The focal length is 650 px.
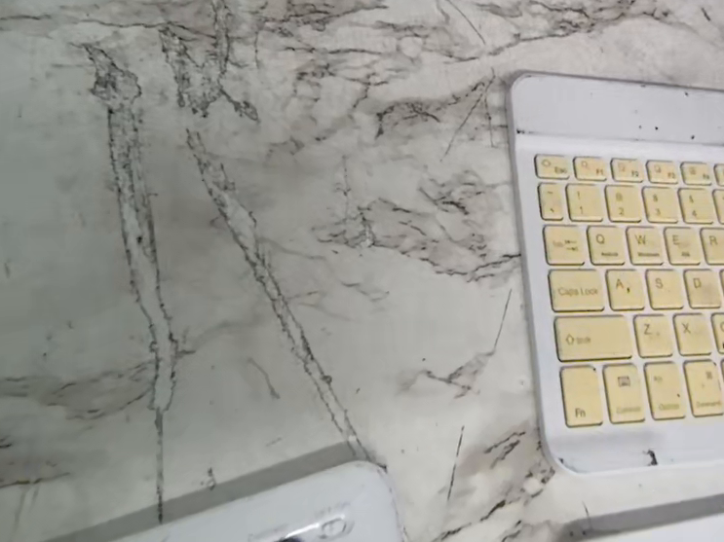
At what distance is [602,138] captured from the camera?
25.1 cm

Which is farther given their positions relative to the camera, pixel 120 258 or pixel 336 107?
pixel 336 107

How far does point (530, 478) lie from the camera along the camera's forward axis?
0.693 feet

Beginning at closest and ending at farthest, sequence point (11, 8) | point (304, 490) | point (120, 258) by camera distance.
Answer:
point (304, 490) < point (120, 258) < point (11, 8)

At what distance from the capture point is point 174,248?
22.3cm

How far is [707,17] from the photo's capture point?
0.920 ft

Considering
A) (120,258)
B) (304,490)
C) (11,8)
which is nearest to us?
(304,490)

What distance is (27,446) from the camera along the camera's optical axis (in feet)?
0.668

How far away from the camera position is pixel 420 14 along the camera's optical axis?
261 millimetres

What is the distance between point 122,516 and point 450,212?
12.8cm

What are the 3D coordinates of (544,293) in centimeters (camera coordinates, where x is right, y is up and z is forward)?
(6.6, -0.8, 22.8)

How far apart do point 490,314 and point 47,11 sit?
0.180m

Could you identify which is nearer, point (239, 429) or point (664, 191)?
point (239, 429)

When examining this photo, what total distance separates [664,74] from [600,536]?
0.598 feet

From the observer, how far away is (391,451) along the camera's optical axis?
0.211 metres

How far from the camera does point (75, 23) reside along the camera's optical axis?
9.60 inches

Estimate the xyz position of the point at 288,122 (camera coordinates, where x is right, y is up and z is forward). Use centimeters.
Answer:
(-2.4, 5.0, 24.0)

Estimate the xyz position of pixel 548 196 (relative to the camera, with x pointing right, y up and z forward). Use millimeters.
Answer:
(72, 27, 239)

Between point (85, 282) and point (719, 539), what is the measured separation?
216mm

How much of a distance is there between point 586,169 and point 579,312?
0.184 ft

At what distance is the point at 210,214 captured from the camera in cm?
22.8

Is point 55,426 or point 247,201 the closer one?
point 55,426

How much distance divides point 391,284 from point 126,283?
7.9 cm
